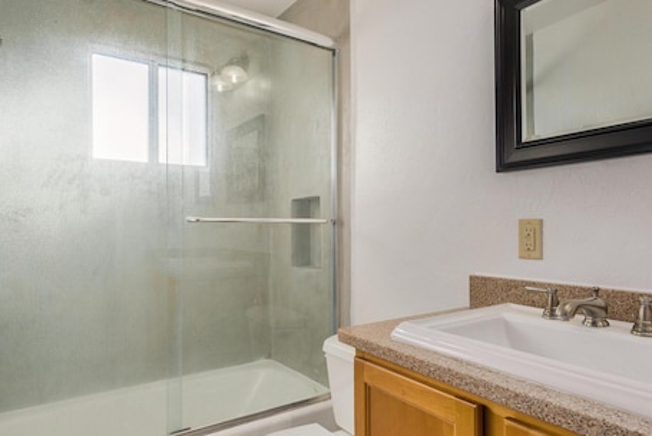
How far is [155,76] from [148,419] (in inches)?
59.1

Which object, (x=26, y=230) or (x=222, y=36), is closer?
(x=26, y=230)

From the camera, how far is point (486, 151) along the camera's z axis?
1379 mm

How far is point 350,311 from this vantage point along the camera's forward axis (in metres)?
2.12

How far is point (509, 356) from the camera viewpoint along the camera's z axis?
0.74 metres

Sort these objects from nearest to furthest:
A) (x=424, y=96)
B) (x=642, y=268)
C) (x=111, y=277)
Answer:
(x=642, y=268) → (x=424, y=96) → (x=111, y=277)

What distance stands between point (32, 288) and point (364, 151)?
60.4 inches

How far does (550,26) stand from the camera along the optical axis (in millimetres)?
1190

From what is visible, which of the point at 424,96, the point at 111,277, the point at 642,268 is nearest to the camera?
the point at 642,268

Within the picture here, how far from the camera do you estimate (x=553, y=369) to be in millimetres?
673

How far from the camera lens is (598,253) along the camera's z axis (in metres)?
1.07

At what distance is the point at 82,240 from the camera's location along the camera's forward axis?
6.03 feet

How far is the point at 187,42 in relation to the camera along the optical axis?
6.35 feet

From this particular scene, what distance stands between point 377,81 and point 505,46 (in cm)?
70

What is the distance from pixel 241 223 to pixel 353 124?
750 millimetres

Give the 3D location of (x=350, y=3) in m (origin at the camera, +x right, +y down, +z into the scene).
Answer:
(0.13, -1.08, 2.12)

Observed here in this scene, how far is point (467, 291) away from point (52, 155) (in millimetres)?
1719

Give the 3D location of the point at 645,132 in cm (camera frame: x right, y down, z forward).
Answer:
(77, -20, 97)

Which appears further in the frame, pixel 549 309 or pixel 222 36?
pixel 222 36

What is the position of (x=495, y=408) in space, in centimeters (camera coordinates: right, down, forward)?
(30, 33, 71)

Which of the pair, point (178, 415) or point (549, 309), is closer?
point (549, 309)

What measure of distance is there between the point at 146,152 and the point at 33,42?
571 mm

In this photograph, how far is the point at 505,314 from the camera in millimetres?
1130
